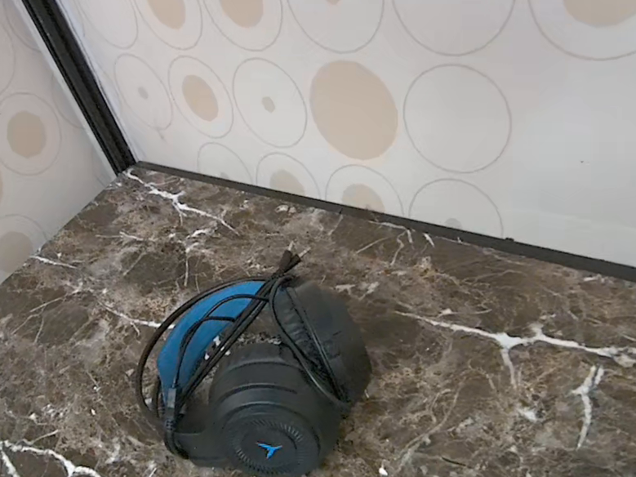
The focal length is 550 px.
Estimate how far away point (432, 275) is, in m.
0.528
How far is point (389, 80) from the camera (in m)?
0.526
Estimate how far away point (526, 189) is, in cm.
51.8
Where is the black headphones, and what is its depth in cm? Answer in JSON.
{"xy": [258, 381], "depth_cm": 37.4}
